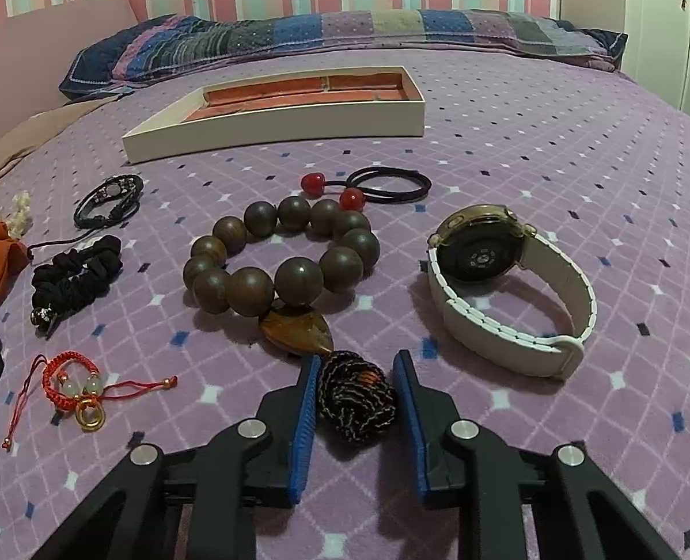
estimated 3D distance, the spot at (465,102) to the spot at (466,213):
363 millimeters.
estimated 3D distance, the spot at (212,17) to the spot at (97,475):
2008 millimeters.
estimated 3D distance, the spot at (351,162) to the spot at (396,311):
165 millimeters.
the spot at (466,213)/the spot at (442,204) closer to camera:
The spot at (466,213).
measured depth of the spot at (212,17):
1378 millimeters.
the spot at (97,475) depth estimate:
97 millimeters.
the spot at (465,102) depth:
417 millimeters.
